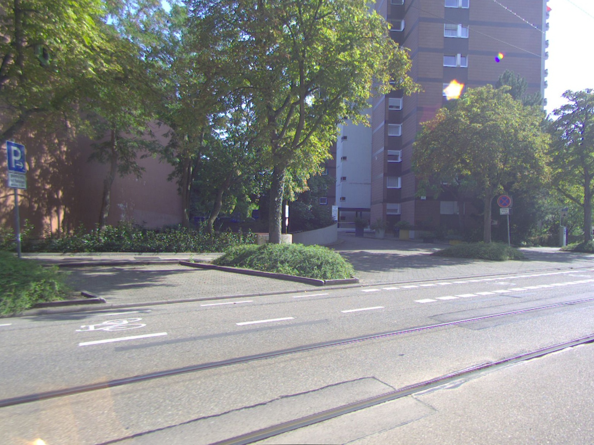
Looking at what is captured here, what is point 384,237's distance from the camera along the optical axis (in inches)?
1263

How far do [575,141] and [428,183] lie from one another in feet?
32.3

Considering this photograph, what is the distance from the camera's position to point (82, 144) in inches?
806

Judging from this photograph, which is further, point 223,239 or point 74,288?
point 223,239

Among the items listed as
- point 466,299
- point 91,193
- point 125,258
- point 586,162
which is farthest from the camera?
point 586,162

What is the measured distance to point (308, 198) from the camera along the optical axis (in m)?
29.5

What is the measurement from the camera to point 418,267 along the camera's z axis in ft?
42.4

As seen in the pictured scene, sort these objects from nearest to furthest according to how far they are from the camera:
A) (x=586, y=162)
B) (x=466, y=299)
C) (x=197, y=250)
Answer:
(x=466, y=299)
(x=197, y=250)
(x=586, y=162)

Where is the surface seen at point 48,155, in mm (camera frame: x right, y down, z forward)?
(-11656, -3016, 17443)

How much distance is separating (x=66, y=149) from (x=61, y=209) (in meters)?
2.94

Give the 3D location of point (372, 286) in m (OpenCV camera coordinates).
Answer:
(1.92, 1.55, 9.15)

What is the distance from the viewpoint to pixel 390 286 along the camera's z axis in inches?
360

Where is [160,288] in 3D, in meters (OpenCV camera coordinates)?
(-3.04, 1.42, 8.24)

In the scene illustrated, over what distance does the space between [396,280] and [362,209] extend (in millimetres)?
42032

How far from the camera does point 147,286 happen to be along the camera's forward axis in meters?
8.52

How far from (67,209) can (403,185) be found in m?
29.4

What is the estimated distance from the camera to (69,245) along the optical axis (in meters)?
14.8

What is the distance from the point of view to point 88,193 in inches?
831

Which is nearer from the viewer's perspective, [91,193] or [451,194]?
[91,193]

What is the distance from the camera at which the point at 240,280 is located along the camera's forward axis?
9.56 meters

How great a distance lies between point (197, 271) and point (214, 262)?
1.44 m

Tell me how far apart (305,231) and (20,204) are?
1731 centimetres

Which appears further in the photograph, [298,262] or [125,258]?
[125,258]
